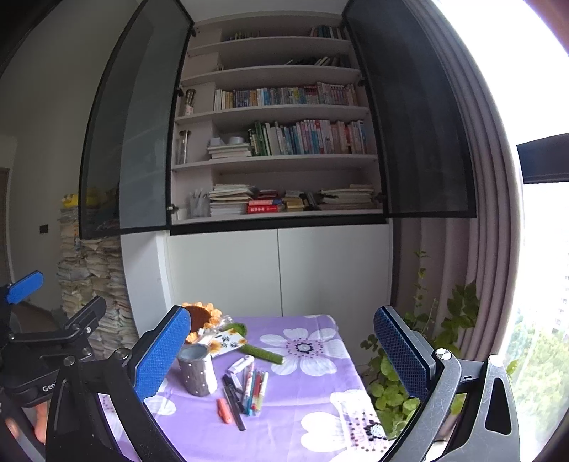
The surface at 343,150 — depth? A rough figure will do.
The estimated depth of the surface at 343,150 from the camera is 105 cm.
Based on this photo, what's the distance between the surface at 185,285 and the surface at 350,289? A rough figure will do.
The distance separating the surface at 185,285 and the surface at 350,289 is roughly 77 cm.
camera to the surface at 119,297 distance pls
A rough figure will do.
The camera depth at the surface at 119,297 is 97 cm.
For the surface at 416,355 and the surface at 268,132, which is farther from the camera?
Of the surface at 416,355 and the surface at 268,132, the camera is farther from the surface at 268,132.
